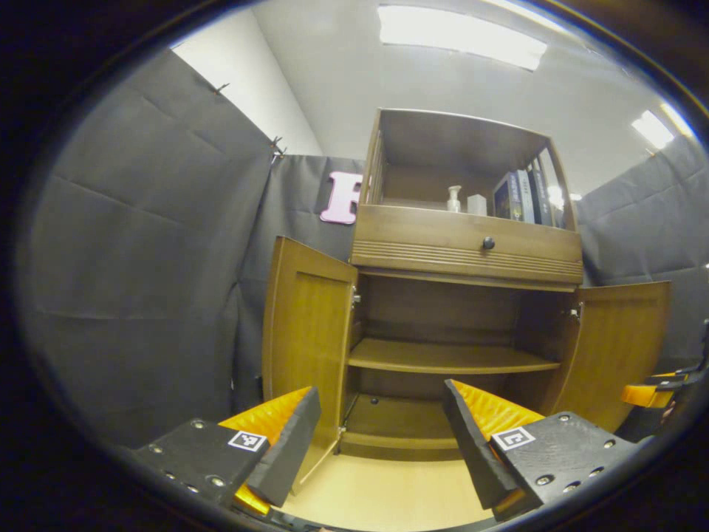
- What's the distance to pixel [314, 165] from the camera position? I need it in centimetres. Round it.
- Roughly 107 cm.
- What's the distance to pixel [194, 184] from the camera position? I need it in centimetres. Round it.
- Roughly 93 cm.
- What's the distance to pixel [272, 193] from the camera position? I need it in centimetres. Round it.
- Roughly 102 cm.
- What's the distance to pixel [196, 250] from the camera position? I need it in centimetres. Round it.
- Roughly 98 cm.
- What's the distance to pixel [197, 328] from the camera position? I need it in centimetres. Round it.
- Roughly 91 cm.
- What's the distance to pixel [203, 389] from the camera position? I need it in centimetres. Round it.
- Roughly 85 cm.
